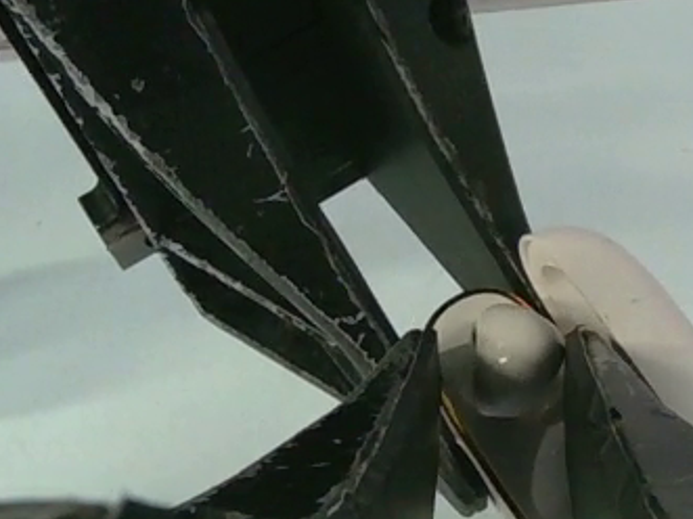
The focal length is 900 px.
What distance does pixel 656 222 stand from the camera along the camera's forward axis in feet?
1.980

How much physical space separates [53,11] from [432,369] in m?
0.070

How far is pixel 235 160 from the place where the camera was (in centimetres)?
14.5

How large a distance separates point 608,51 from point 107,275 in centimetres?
40.7

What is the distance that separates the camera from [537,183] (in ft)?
2.048

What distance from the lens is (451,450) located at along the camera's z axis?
0.509 feet

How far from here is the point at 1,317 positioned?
57.3cm

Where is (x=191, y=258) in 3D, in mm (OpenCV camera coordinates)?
(-29, 0, 181)

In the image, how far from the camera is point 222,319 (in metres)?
0.195

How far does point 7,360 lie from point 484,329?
1.527ft

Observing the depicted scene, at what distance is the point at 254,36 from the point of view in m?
0.167

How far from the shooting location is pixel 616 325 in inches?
5.30

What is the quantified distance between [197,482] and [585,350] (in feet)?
1.371

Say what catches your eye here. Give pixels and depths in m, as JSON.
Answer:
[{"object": "white earbud", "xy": [516, 350], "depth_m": 0.141}]

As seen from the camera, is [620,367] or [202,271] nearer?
[620,367]

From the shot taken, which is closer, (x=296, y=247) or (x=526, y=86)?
(x=296, y=247)

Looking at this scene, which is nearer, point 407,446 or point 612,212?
point 407,446

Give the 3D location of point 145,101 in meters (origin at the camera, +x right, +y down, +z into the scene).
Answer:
(-0.029, -0.023, 0.138)
